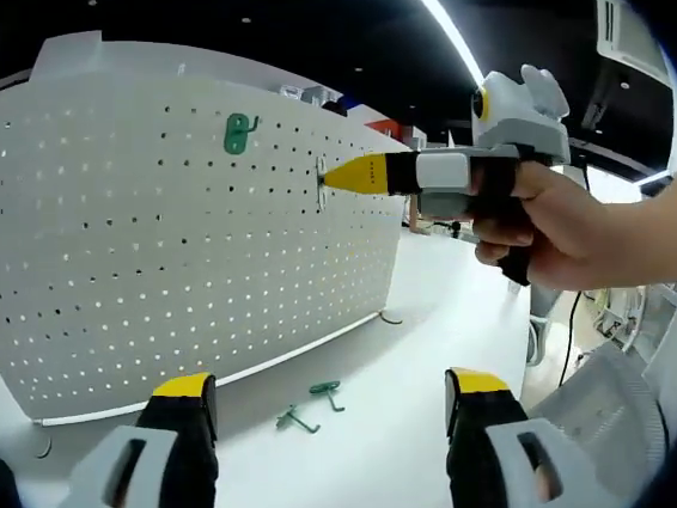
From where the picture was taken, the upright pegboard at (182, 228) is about 8.4 in away.
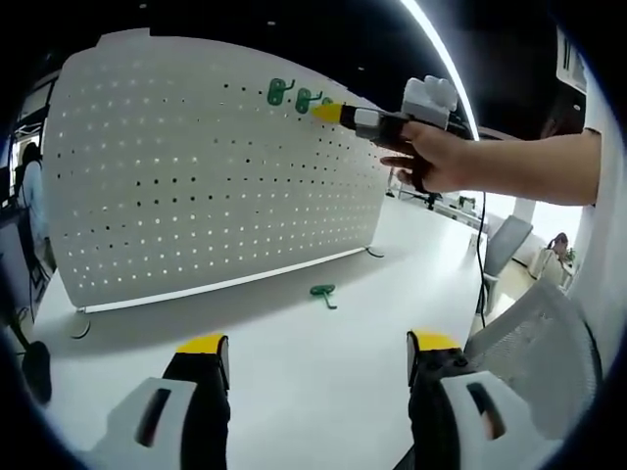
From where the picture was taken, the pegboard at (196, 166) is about 8.8 in away.
